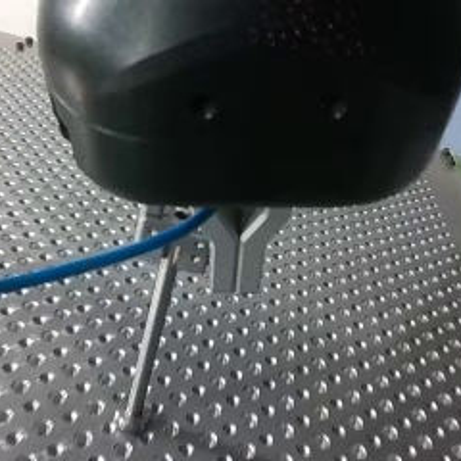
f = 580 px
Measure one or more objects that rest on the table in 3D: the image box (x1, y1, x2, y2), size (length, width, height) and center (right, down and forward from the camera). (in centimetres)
- metal post: [121, 246, 181, 432], [1.1, 0.9, 10.1], [-3.7, 5.6, 26.5] cm

